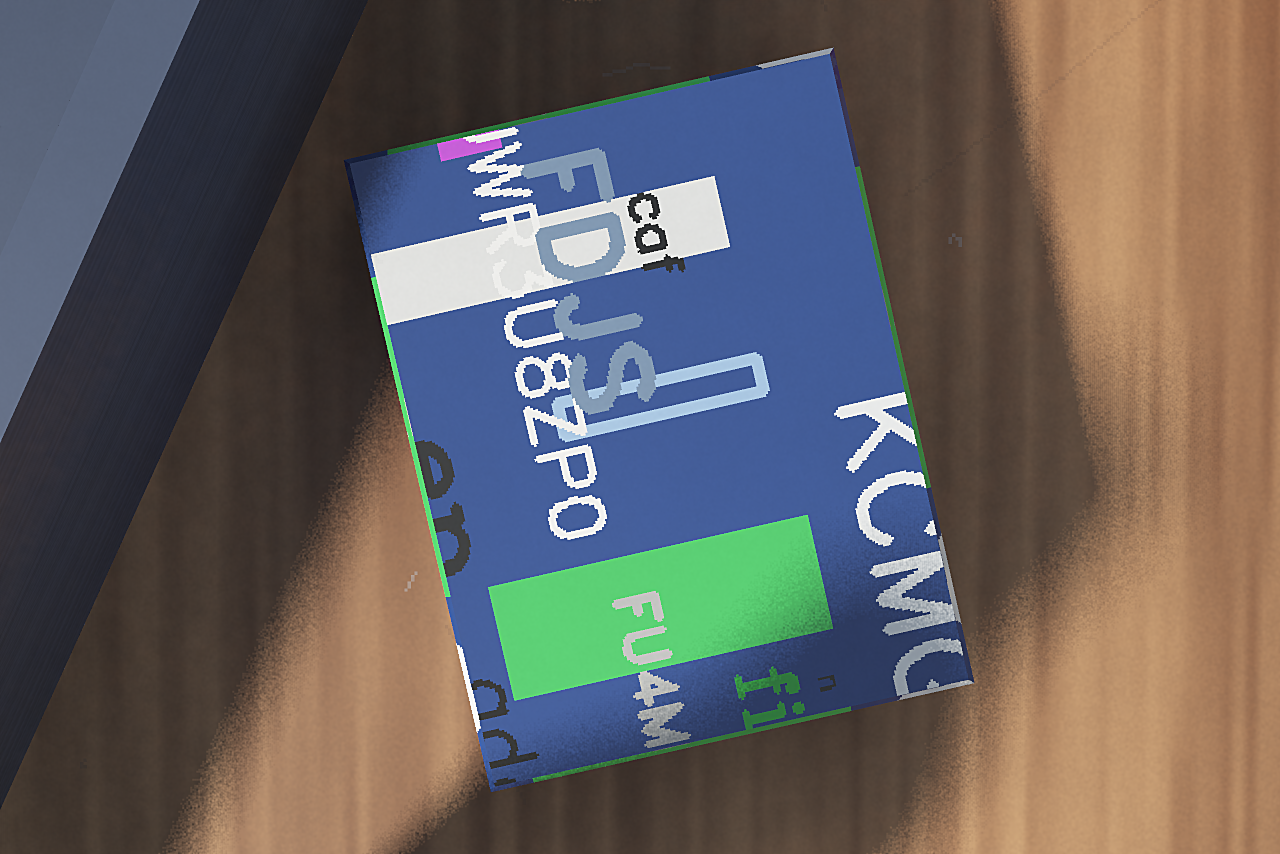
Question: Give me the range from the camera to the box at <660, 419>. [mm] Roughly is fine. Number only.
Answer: 243

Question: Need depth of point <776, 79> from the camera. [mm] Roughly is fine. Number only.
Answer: 242

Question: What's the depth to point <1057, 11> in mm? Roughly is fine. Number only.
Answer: 268

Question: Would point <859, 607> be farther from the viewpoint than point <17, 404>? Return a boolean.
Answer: true

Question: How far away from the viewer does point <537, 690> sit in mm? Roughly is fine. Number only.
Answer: 245

